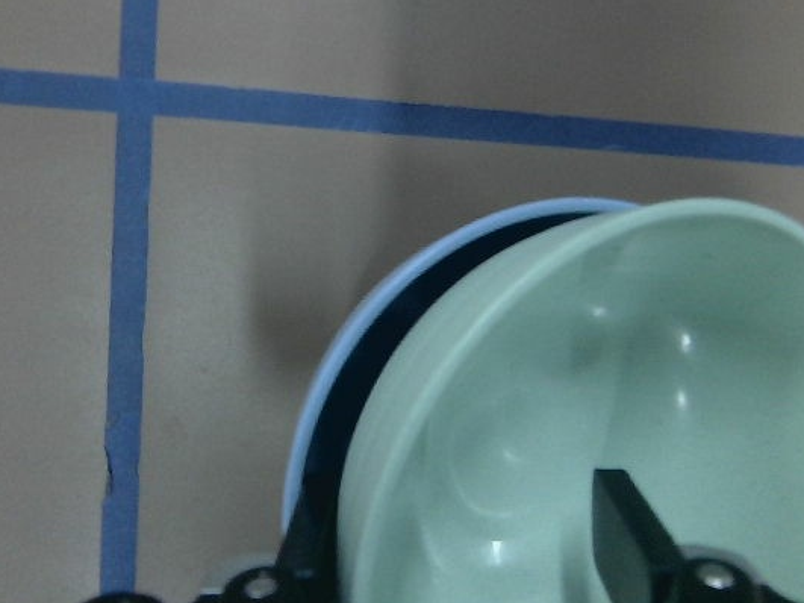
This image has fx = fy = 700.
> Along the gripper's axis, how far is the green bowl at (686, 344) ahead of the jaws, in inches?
1.0
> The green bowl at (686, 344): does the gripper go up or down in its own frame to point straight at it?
up
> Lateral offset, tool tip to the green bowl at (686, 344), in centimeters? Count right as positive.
5.9
